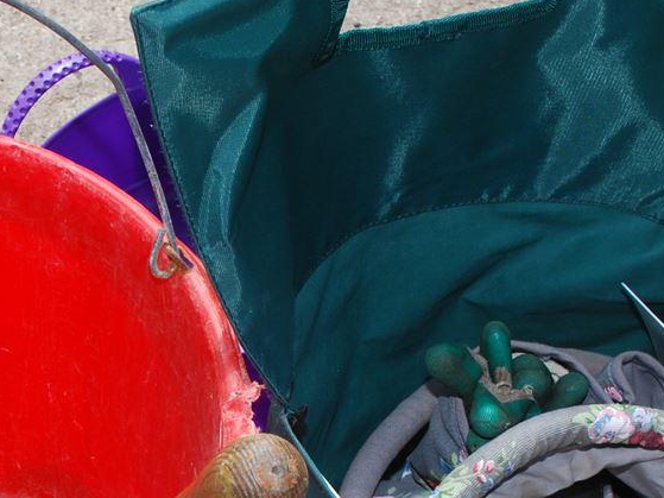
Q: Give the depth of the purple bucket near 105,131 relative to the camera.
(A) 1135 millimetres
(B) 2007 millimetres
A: A
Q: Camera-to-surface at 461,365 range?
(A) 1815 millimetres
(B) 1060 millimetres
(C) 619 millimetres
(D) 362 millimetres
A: B
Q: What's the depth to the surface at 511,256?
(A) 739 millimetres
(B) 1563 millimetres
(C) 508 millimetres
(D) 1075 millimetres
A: D
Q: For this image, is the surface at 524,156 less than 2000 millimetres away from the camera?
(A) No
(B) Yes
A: B
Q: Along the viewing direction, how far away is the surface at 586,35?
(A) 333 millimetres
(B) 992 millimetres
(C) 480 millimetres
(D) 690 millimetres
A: B
